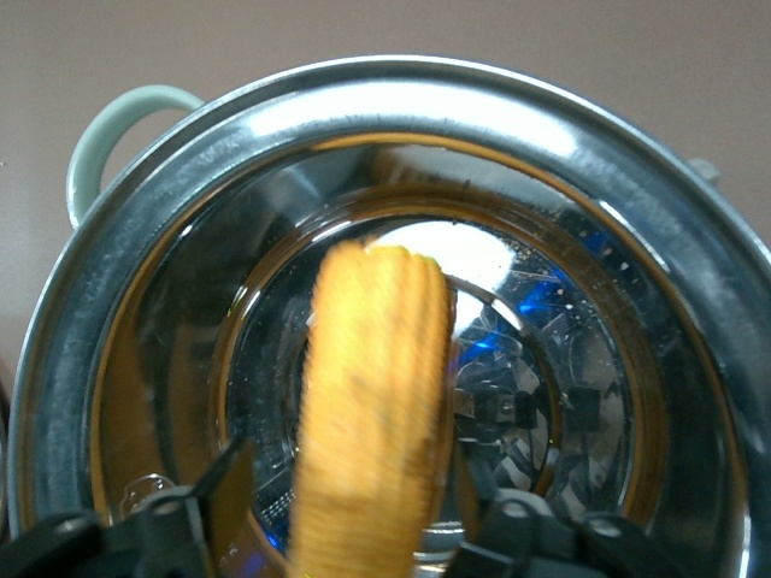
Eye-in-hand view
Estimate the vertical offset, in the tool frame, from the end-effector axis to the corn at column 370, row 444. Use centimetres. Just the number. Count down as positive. -1.2
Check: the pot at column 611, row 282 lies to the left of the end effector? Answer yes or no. no
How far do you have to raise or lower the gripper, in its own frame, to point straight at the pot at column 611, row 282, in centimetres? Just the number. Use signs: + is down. -6.4
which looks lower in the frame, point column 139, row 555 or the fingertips point column 139, row 555
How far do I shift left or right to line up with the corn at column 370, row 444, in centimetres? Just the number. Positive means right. 0.5
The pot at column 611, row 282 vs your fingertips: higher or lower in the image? higher
